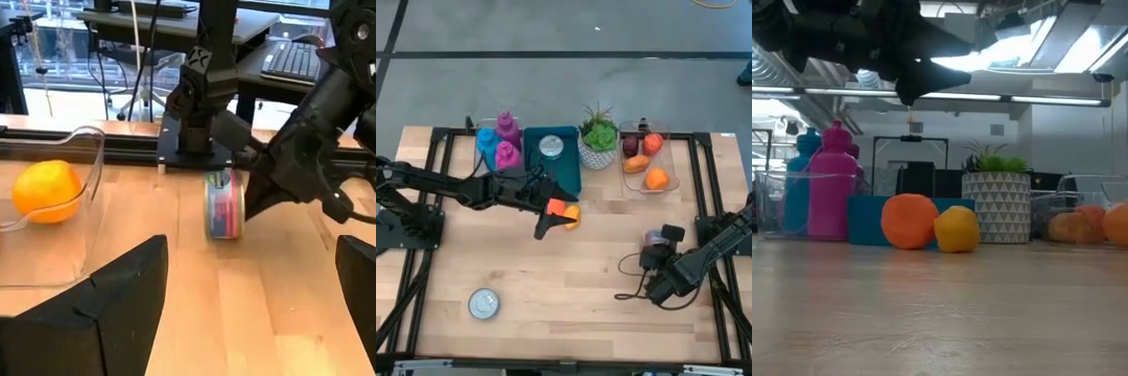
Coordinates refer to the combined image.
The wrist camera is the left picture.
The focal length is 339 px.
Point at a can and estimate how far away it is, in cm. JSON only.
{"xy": [222, 205], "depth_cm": 40.2}
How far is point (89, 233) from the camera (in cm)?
41.6
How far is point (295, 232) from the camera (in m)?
0.463
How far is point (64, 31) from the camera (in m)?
2.767
